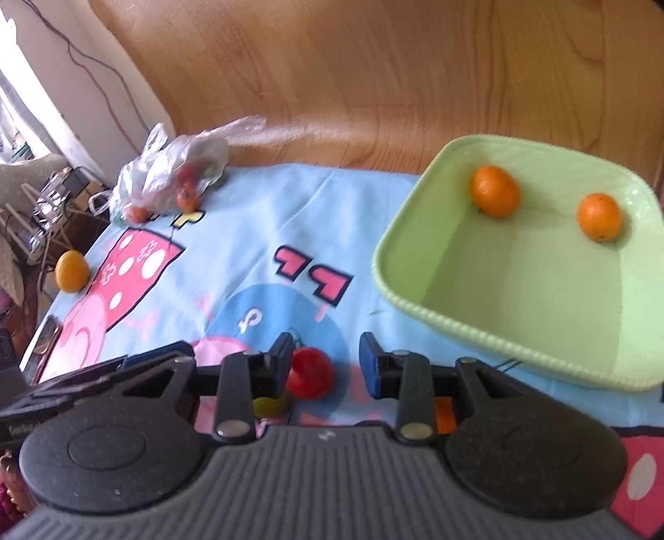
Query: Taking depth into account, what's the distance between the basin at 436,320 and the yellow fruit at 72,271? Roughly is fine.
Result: 0.49 metres
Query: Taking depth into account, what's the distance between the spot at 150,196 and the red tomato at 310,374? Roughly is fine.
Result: 0.36 metres
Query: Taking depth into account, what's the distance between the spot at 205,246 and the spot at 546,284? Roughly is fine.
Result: 0.31 metres
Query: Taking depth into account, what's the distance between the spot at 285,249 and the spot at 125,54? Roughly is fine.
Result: 0.55 metres
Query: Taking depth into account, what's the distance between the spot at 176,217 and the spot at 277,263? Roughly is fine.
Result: 0.22 metres
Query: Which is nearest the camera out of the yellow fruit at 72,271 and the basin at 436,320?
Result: the basin
